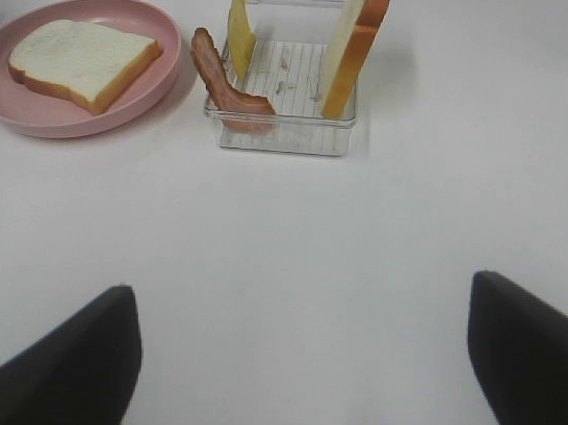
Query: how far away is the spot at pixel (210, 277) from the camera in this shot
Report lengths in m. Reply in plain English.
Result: That's 0.404 meters.
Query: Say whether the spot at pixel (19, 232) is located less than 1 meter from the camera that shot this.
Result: yes
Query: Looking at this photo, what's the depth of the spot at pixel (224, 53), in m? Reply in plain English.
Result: The spot at pixel (224, 53) sits about 0.501 meters away.
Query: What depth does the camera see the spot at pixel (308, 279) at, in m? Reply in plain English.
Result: Close to 0.402 meters.
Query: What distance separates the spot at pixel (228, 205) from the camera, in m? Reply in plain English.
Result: I'd say 0.446 meters.
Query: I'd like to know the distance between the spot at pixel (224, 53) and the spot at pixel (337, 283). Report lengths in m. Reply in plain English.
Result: Around 0.253 meters.
